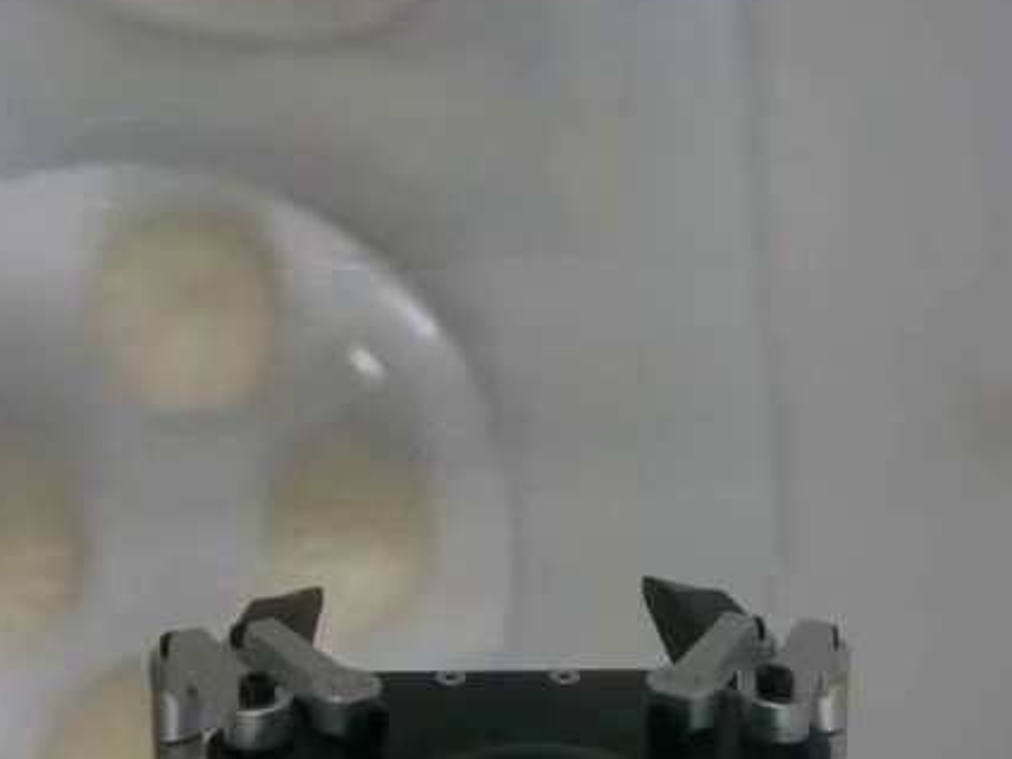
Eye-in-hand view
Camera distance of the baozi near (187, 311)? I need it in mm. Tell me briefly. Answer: Relative to the camera, the baozi near (187, 311) sits at a depth of 342 millimetres.
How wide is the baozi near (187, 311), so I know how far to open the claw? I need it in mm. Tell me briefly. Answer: The estimated width of the baozi near (187, 311) is 75 millimetres.
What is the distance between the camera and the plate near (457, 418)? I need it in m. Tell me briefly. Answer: From the lens, the plate near (457, 418) is about 0.378 metres away.
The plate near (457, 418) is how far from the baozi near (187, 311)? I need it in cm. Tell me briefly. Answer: The distance of the baozi near (187, 311) from the plate near (457, 418) is about 13.2 centimetres.
